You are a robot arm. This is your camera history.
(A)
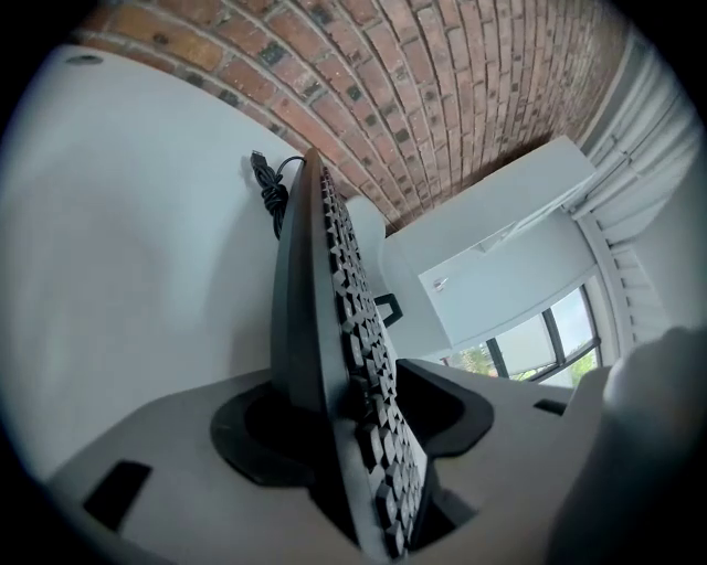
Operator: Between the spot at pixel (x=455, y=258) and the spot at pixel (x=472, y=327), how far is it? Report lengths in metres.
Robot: Straight line: 0.927 m.
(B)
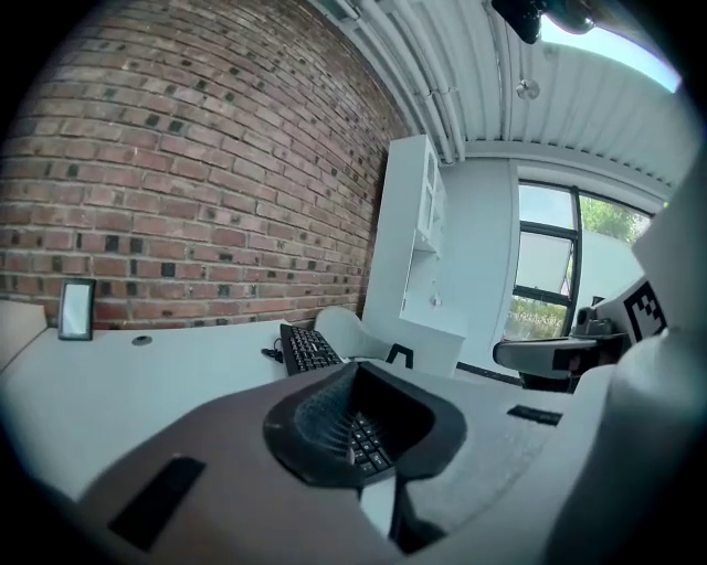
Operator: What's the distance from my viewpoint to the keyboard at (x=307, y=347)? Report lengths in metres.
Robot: 0.394 m, roughly.
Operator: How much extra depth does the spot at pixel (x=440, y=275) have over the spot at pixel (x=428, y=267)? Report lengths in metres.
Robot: 0.357 m.
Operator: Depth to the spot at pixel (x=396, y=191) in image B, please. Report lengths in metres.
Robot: It's about 0.952 m away.
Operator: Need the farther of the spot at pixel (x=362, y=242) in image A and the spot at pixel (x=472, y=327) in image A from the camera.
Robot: It would be the spot at pixel (x=472, y=327) in image A.
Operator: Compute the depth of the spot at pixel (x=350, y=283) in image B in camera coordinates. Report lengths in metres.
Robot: That's 1.020 m.
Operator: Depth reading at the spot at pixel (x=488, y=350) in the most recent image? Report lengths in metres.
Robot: Depth: 1.557 m.
